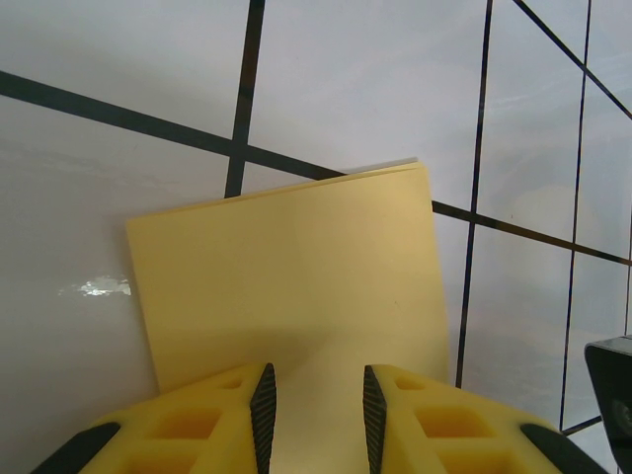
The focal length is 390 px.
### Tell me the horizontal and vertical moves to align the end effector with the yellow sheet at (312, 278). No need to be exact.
Left 2 mm; up 16 mm

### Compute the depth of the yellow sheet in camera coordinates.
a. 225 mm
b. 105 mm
b

